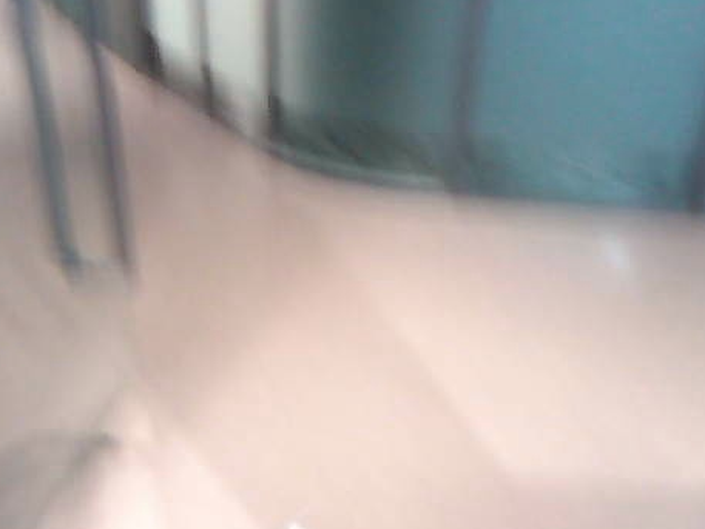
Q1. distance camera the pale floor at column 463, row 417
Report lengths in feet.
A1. approximately 5.0 feet

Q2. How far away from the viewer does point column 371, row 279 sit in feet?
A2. approximately 6.8 feet

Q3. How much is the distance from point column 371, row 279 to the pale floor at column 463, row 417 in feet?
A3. approximately 2.1 feet

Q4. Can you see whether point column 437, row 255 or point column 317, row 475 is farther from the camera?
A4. point column 437, row 255

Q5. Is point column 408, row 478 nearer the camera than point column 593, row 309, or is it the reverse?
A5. point column 408, row 478

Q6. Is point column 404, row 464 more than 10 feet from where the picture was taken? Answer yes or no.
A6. no

